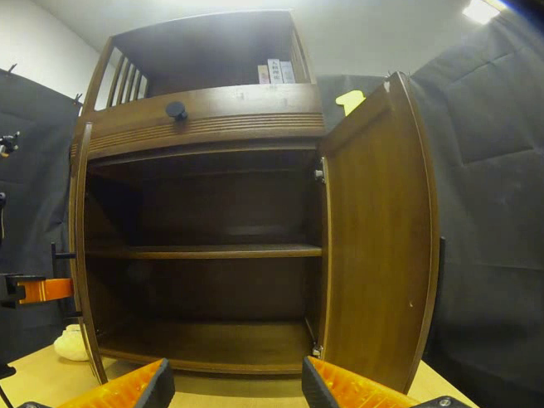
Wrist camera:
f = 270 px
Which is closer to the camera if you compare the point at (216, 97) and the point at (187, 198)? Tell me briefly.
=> Going with the point at (216, 97).
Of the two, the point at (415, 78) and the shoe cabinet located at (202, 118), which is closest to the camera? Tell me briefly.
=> The shoe cabinet located at (202, 118).
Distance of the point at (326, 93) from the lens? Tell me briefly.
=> Estimated at 1.239 metres.
